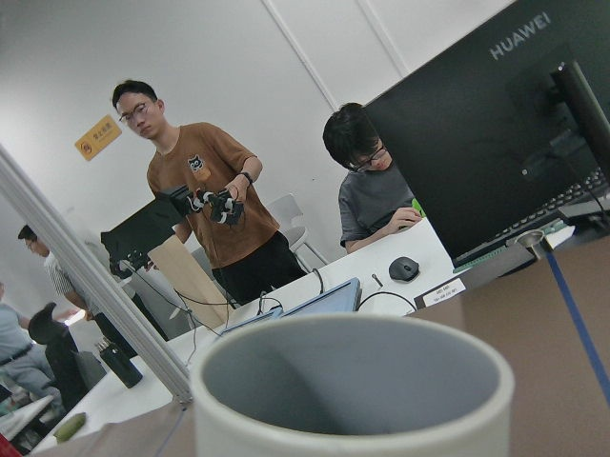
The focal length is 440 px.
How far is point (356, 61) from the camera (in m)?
2.446
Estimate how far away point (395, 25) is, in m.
2.325
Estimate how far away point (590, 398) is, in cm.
44.4
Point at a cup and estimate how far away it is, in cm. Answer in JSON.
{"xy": [322, 385], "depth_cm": 16.2}
